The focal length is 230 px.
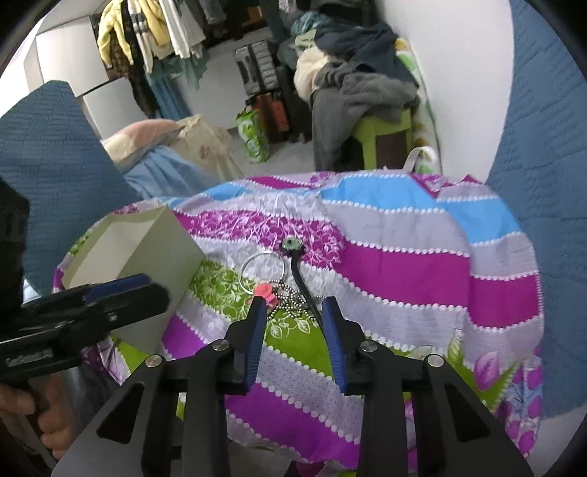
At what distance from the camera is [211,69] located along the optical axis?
1.648 meters

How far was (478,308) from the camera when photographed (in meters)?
0.173

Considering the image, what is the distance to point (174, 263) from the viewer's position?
278mm

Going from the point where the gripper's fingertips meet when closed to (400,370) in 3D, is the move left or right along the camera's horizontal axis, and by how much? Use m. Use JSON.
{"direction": "right", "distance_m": 0.035}

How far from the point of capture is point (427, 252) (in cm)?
22.7

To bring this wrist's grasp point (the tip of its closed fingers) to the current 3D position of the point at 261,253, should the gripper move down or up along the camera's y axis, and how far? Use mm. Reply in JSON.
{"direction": "up", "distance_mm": 24}

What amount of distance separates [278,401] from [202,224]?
31.7 cm

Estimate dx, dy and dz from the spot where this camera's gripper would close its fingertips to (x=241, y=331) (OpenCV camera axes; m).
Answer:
(-0.022, 0.000, -0.041)

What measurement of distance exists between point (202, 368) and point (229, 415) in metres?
0.174

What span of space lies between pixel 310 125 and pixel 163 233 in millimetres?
1459

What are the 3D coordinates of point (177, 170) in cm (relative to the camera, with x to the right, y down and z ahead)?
(-34.8, -22.4, 59.9)

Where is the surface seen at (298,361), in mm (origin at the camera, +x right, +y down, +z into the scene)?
(7, 118, 207)

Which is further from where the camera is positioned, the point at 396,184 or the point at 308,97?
the point at 308,97

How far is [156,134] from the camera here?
51.6 centimetres

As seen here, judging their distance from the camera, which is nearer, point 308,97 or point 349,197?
point 349,197

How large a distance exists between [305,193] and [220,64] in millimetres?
2215

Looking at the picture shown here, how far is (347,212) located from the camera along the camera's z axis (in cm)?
30.3

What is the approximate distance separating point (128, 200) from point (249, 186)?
1.027 ft

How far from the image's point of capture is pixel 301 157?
142.6 centimetres

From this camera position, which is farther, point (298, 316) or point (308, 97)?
point (308, 97)

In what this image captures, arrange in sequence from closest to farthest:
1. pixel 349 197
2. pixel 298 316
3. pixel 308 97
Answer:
pixel 298 316, pixel 349 197, pixel 308 97

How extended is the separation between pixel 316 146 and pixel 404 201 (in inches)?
25.59

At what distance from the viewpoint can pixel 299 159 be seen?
1.416m

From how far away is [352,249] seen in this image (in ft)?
0.917

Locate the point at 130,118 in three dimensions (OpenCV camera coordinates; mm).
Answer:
(-1725, -1349, 1664)

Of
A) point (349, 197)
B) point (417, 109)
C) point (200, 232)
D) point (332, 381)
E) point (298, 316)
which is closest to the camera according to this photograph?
point (332, 381)

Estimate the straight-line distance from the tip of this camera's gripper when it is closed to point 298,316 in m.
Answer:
0.120
